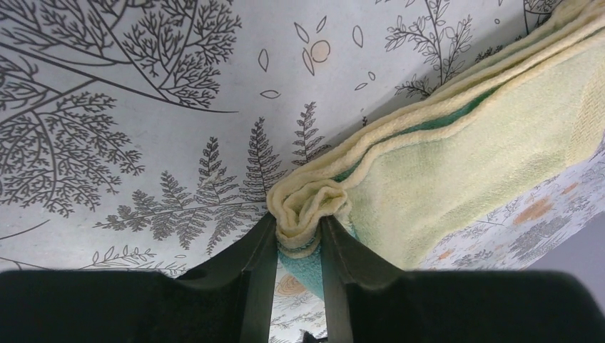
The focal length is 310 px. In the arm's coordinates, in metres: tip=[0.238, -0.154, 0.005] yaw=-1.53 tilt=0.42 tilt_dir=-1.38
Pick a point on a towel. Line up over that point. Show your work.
Towel: pixel (435, 164)
Spot straight below the gripper: (294, 206)
Offset right in the image ~ 0.068 m
Offset up in the image ~ 0.016 m
Image right, in the arm's axes = (cos(yaw), sin(yaw)) = (cos(-1.53), sin(-1.53)) = (0.041, -0.999)
Image up, in the arm's axes = (-sin(yaw), cos(yaw)) = (0.999, 0.041)
Move = offset right * image right + offset up * image up = 0.068 * (0.041, -0.999) + 0.016 * (0.999, 0.041) = (0.019, -0.067) m
Goal = tip + move = (0.238, -0.154) + (0.019, -0.067) = (0.257, -0.221) m
Distance to move = sqrt(0.019**2 + (-0.067)**2) = 0.070 m
Already lined up (within 0.02 m)? 0.070 >= 0.02, so no
